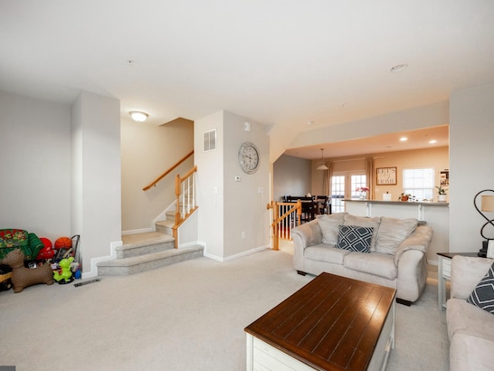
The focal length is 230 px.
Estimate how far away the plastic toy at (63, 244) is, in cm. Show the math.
Opposite edges: (54, 243), (72, 243)
Real span ≈ 28.4 cm
Span in the image = 72 − 54 = 18 px
Distance from the camera = focal length × real span ÷ span in the image = 230 × 28.4 ÷ 18 = 362.9 cm
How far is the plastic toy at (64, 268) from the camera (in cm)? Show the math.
Opposite edges: (64, 258), (63, 283)
Real span ≈ 35.1 cm
Span in the image = √((64 − 63)² + (283 − 258)²) = 25 px
Distance from the camera = focal length × real span ÷ span in the image = 230 × 35.1 ÷ 25 = 322.9 cm
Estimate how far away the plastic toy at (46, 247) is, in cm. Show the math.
Opposite edges: (45, 237), (45, 260)
Real span ≈ 33.7 cm
Span in the image = 260 − 237 = 23 px
Distance from the camera = focal length × real span ÷ span in the image = 230 × 33.7 ÷ 23 = 337.0 cm
